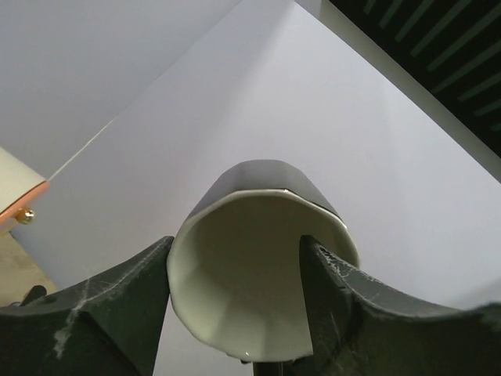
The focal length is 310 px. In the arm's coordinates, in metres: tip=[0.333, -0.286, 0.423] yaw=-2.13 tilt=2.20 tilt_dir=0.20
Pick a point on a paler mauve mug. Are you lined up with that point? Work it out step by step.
Paler mauve mug: pixel (237, 298)
Spot straight below the gripper: (194, 287)
Gap right in the picture ≈ 0.021 m
Gap up in the picture ≈ 0.018 m, after correcting for the viewing angle (in raw pixels, the point is below the landing spot)
Picture right, in the arm's axes = (cos(yaw), sin(yaw)) = (cos(-2.13), sin(-2.13)) = (-0.531, -0.848)
Picture up, in the arm's axes = (-sin(yaw), cos(yaw)) = (0.848, -0.531)
Move = gap right · picture right + gap up · picture up = 0.021 · (-0.531, -0.848) + 0.018 · (0.848, -0.531) = (0.004, -0.027) m
Target = tip + move = (0.333, -0.286) + (0.004, -0.027) = (0.337, -0.313) m
Length of the move = √(0.004² + (-0.027)²) = 0.027 m
Lined up (within 0.02 m)? 0.027 ≥ 0.02, so no
